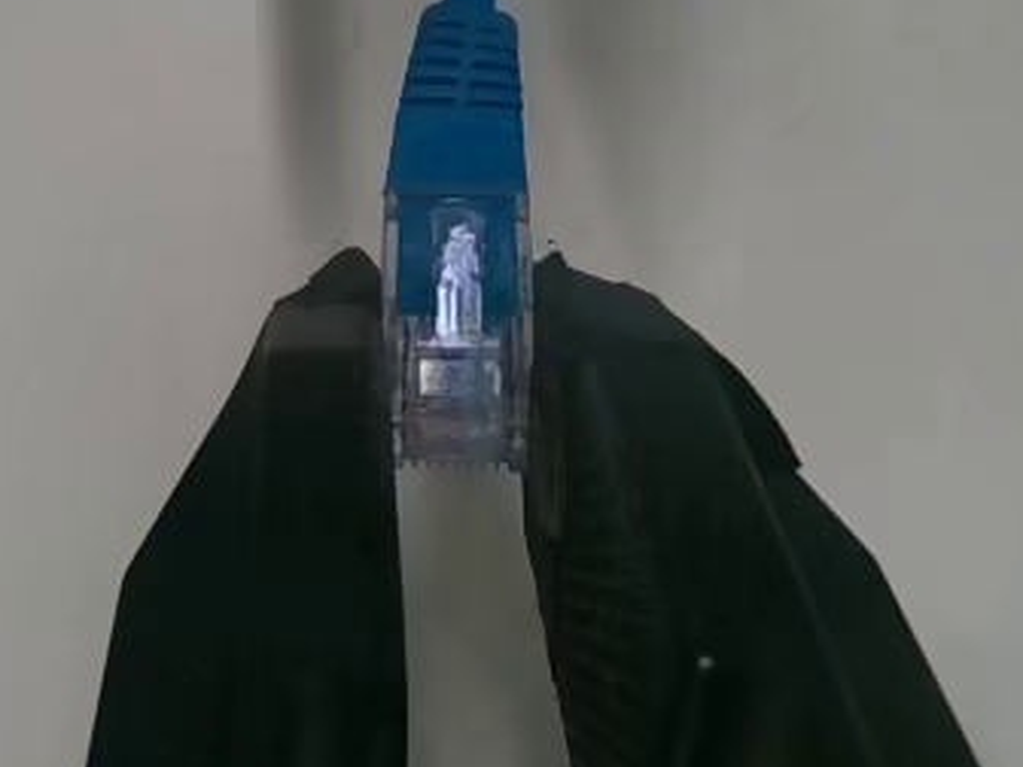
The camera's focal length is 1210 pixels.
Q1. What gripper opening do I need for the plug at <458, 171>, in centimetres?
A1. approx. 1.1 centimetres

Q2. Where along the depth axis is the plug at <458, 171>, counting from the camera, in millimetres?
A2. approx. 95 millimetres

